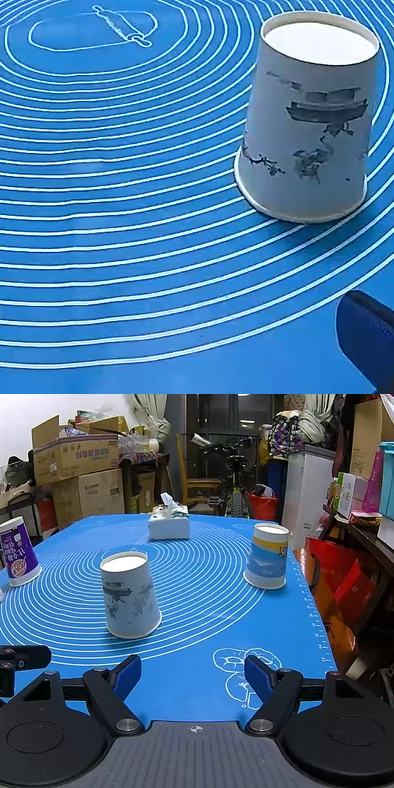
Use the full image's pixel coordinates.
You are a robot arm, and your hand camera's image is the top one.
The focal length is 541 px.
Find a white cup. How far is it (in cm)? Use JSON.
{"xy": [306, 119], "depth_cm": 21.3}
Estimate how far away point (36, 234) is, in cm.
24.1
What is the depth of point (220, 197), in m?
0.26
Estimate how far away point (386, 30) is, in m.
0.39
